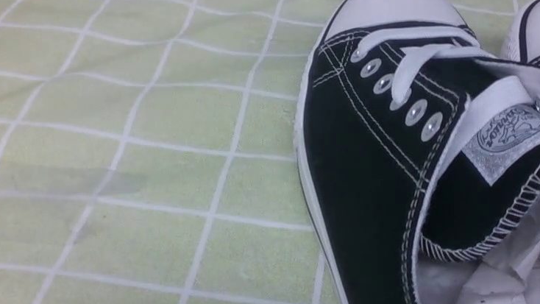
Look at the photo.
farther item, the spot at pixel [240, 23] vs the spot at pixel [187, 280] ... The spot at pixel [240, 23]
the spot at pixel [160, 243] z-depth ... 27.0 cm
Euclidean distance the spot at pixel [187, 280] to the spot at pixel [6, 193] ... 9.0 cm
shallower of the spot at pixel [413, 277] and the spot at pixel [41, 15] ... The spot at pixel [413, 277]
